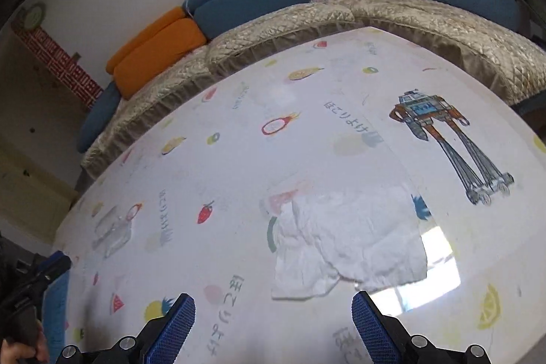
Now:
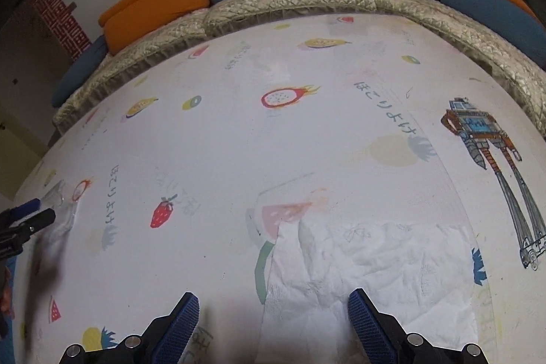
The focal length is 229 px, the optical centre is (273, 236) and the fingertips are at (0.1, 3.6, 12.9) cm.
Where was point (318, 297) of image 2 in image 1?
[304, 238]
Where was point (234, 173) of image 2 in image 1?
[249, 181]
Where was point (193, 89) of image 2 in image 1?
[212, 127]
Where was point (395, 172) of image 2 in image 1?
[351, 159]
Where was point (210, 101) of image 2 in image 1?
[226, 135]
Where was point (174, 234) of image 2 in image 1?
[214, 224]
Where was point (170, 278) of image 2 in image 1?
[214, 251]
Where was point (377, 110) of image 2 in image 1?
[339, 120]
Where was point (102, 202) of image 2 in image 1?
[155, 216]
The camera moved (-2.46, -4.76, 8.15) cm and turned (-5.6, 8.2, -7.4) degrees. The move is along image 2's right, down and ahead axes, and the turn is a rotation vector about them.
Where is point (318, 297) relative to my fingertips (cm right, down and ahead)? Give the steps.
Match in image 1: (304, 238)
Lens distortion: small
Corrected for the turn = (304, 238) rotated by (5.6, -8.2, 7.4) degrees = (272, 218)
Shift in y = 218 - 297 = -79 px
Pixels from centre = 218 - 236 = -18 px
Depth = (focal length · move down - pixels from centre · move ahead) / shift = (229 · (-4.76) - (-18) · 8.15) / (-79) = (-1090.04 - (-146.7)) / (-79) = -943.34 / (-79) = 11.9 cm
Right of the camera = (x - centre x) · depth / focal length = (318 - 273) · 11.9 / 229 = 2.3 cm
Down from the camera = (y - centre y) · depth / focal length = (297 - 236) · 11.9 / 229 = 3.2 cm
From the fingertips = (right, down, depth) - fingertips = (2.3, 3.2, 11.9) - (0.1, 3.6, 12.9) = (2.2, -0.4, -1.0) cm
Between the fingers? maybe
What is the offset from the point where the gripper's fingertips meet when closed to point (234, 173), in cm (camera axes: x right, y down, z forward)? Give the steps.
Match in image 1: (249, 181)
Lens distortion: small
Corrected for the turn = (249, 181) rotated by (5.6, -8.2, 7.4) degrees = (223, 150)
Shift in y = 150 - 173 = -23 px
Pixels from centre = 150 - 236 = -86 px
Depth = (focal length · move down - pixels from centre · move ahead) / shift = (229 · (-4.76) - (-86) · 8.15) / (-23) = (-1090.04 - (-700.9)) / (-23) = -389.14 / (-23) = 16.9 cm
Right of the camera ≈ -3.0 cm
Down from the camera ≈ -4.8 cm
From the fingertips = (right, down, depth) - fingertips = (-3.0, -4.8, 16.9) - (0.1, 3.6, 12.9) = (-3.1, -8.4, 4.0) cm
Between the fingers? no
